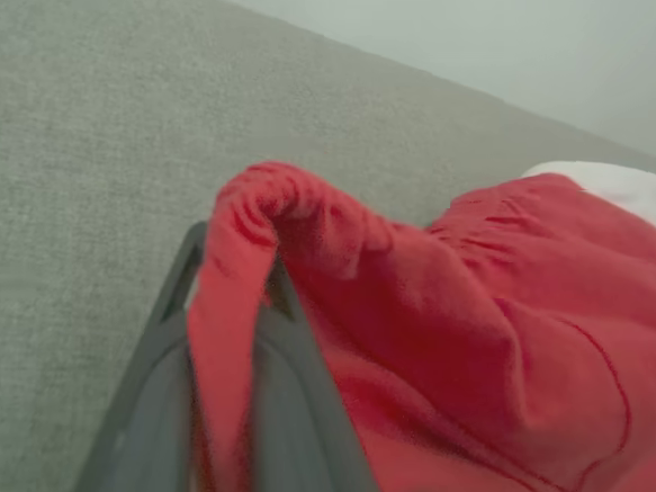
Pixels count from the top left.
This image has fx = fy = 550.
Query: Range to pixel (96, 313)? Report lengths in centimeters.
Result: About 14.6 cm
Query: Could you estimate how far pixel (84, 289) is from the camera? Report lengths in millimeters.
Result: About 148 mm
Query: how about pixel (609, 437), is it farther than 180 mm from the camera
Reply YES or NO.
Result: NO
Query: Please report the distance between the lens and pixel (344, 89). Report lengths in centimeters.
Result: About 32.3 cm
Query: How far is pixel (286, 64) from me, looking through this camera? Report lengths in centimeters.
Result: About 30.9 cm
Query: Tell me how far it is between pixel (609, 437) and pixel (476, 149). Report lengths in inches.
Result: About 9.6 in
